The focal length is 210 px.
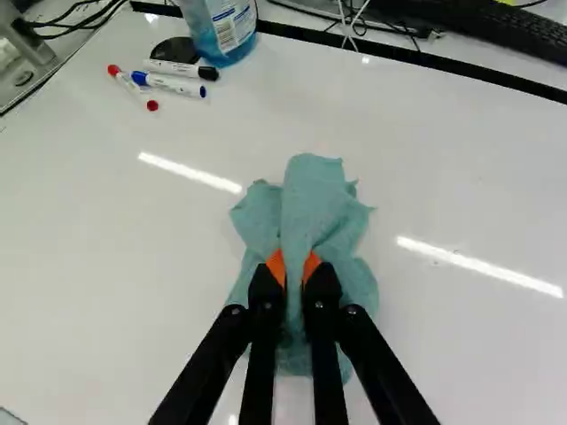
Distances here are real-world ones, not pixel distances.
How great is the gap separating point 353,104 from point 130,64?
37.5 centimetres

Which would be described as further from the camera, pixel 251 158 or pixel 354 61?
pixel 354 61

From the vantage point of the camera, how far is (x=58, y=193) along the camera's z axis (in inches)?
10.24

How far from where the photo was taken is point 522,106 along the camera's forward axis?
31.6 centimetres

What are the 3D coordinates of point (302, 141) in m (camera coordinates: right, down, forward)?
(0.015, -0.110, 0.291)

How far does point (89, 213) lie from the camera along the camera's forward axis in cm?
25.1

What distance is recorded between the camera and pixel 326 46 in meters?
0.360

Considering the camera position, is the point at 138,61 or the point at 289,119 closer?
the point at 289,119

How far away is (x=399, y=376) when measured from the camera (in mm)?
89

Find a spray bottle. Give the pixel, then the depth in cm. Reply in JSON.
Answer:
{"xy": [221, 32], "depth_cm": 29.7}

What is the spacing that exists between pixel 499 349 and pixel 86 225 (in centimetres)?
46.8

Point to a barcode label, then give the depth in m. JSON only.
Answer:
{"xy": [236, 24], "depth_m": 0.303}

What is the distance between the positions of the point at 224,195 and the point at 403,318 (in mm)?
241

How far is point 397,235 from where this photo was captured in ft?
0.806

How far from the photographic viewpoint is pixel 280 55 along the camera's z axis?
0.352 meters

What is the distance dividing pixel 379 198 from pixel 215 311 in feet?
0.741

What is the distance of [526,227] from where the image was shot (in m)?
0.249

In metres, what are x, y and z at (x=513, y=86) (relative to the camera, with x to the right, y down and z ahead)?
(0.371, -0.225, 0.338)

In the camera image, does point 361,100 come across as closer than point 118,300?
No
